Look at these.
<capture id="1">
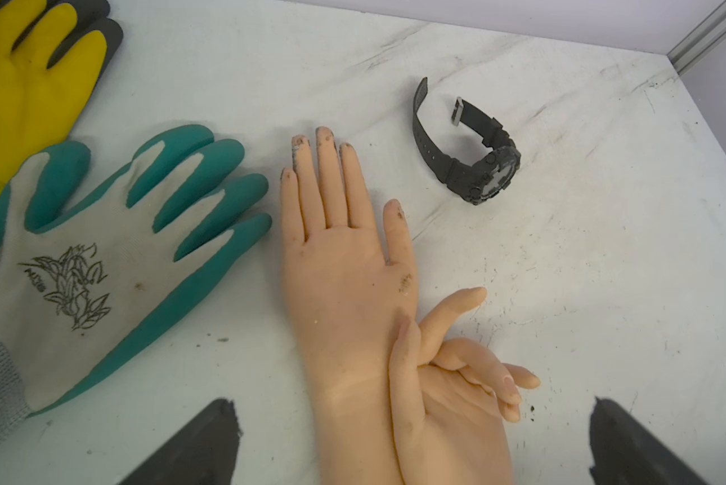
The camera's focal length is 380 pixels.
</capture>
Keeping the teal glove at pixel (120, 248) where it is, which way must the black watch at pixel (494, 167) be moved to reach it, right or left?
left
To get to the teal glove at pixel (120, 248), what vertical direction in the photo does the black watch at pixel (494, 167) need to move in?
down
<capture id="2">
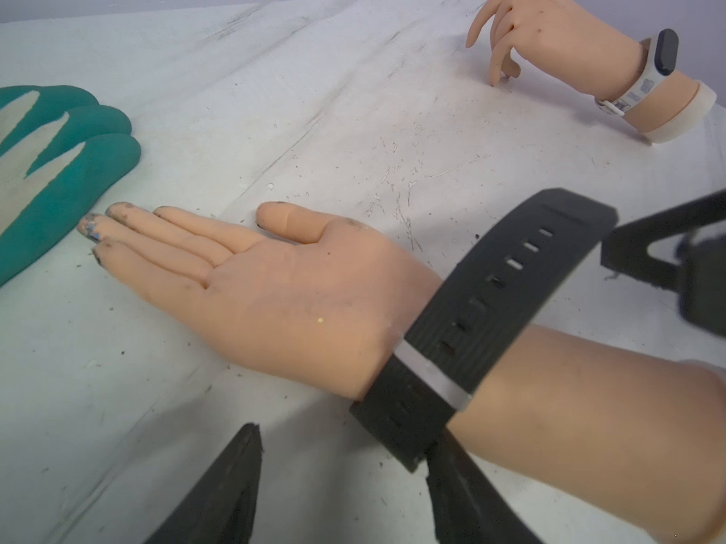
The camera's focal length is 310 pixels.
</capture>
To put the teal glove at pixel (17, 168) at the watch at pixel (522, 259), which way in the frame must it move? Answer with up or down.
down
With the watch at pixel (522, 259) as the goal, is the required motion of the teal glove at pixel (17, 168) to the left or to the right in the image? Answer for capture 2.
right
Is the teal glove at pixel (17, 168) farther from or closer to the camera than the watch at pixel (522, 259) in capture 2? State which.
farther
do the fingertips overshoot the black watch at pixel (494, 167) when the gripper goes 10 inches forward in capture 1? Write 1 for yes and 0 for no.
1
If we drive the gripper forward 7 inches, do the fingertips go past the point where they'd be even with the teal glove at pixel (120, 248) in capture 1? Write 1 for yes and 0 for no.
1
